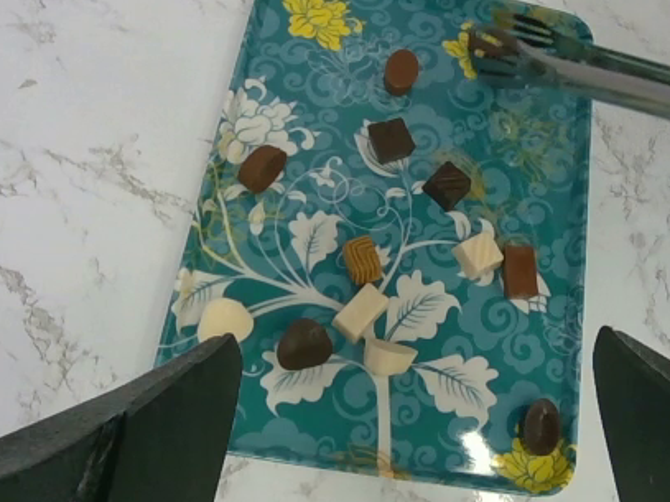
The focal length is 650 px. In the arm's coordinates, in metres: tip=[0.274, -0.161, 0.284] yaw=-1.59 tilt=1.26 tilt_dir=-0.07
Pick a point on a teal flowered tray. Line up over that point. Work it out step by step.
Teal flowered tray: pixel (330, 18)
Where the gripper would land: (348, 459)
Gap right in the image ≈ -0.028 m
Gap up in the image ≈ 0.326 m
Image right, in the arm's axes = (cos(yaw), sin(yaw)) = (cos(-1.59), sin(-1.59)) = (-0.019, -1.000)
Image up, in the arm's axes = (-sin(yaw), cos(yaw)) = (1.000, -0.019)
Move = gap right × image right + gap up × image up = -0.028 × (-0.019, -1.000) + 0.326 × (1.000, -0.019) = (0.327, 0.022) m
New position = tip + move = (0.274, -0.161) + (0.327, 0.022) = (0.601, -0.139) m
Distance to move = √(0.327² + 0.022²) = 0.328 m
Lined up before moving (within 0.02 m)? 0.328 ≥ 0.02, so no
